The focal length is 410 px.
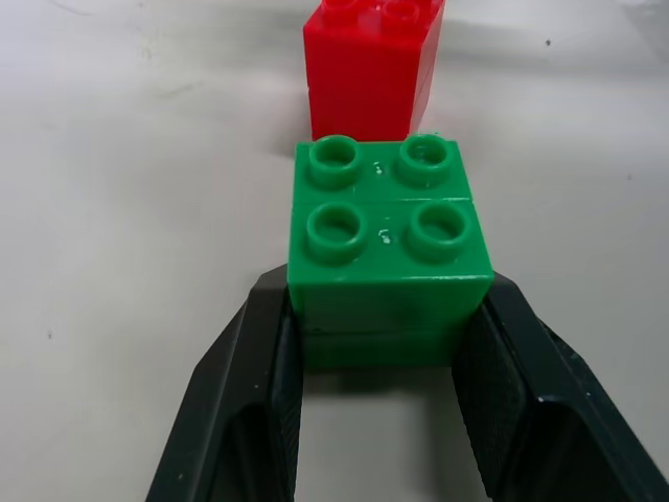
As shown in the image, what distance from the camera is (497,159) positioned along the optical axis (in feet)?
0.412

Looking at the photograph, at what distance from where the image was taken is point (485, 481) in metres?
0.069

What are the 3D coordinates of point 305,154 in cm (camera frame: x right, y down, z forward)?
(-0.6, -2.1, 8.7)

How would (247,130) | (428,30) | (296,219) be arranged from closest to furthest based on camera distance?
(296,219) → (428,30) → (247,130)

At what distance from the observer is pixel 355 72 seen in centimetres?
10.4

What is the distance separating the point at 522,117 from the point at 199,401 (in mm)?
131

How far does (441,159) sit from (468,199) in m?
0.011

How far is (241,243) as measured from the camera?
0.106m

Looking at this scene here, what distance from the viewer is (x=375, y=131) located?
0.116 meters

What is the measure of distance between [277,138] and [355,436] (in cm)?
9.2

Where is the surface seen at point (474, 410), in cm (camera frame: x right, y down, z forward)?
(2.7, 3.1, 8.0)

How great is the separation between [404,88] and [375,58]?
0.034 ft

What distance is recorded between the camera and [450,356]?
3.37 inches

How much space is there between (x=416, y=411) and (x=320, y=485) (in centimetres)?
2.3

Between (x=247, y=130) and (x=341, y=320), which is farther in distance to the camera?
(x=247, y=130)

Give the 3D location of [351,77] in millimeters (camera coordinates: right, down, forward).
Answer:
(4, -45, 105)

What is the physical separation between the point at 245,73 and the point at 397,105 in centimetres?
7.3

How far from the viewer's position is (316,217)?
72mm

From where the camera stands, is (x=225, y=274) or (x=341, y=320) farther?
(x=225, y=274)

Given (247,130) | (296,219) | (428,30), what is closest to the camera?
(296,219)

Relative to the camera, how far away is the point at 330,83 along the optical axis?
0.355 feet

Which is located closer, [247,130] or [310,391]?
[310,391]

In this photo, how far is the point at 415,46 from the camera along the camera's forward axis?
3.74 inches
